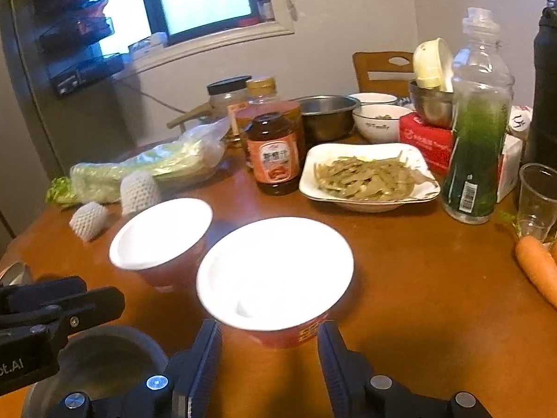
Input: How much is the width of the sauce bottle at [271, 139]?
Output: ~2.4 in
Input: What's the distance from my viewpoint to the sauce bottle at [271, 139]?
Output: ~12.7 in
Input: Estimate how far from the lens the green bottle at [483, 79] is.
Output: ~6.8 in
